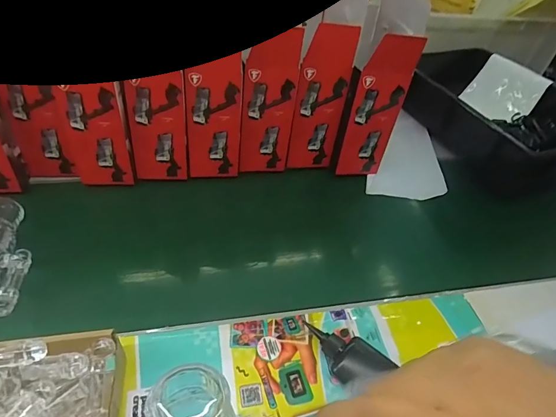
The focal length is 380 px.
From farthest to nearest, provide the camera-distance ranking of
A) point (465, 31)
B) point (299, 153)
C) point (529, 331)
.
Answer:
point (465, 31) → point (299, 153) → point (529, 331)

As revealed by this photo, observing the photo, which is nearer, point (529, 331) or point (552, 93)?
point (529, 331)

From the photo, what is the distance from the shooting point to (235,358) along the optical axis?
449mm

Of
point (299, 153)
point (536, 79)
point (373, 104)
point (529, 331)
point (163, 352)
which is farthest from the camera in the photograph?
point (536, 79)

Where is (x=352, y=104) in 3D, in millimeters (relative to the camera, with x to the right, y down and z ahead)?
(123, -171, 627)

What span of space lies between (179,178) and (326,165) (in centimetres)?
26.9

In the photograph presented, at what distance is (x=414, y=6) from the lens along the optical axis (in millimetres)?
568

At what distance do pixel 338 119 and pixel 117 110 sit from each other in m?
0.355

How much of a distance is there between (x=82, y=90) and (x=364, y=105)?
0.425m

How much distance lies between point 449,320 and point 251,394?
28.3cm

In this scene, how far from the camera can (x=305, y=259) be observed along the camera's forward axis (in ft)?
2.780

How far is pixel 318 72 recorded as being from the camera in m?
0.602

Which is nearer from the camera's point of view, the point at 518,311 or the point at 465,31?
the point at 518,311

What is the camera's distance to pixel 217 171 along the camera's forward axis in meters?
0.679

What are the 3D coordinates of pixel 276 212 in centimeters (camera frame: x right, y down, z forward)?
(-0.3, 0.7, 80.5)

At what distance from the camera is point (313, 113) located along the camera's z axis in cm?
65.0

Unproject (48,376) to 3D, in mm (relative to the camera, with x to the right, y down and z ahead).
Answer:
(-224, 164, 371)

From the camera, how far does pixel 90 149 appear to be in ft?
1.967

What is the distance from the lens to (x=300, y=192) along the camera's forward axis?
0.774m

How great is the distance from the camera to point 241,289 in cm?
86.7

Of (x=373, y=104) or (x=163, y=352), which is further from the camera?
(x=373, y=104)

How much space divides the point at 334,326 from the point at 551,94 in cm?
66.8

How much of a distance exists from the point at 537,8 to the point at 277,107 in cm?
77.1
